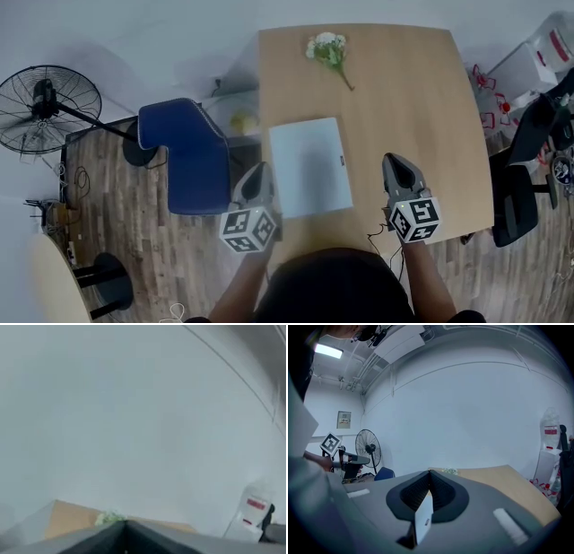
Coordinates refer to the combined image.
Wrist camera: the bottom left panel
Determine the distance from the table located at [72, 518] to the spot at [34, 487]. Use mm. 252mm
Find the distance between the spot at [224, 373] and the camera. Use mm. 1092mm
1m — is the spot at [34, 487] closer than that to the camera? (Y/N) Y
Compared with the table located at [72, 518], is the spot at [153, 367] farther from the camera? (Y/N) Y
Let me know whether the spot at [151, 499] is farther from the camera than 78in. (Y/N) N
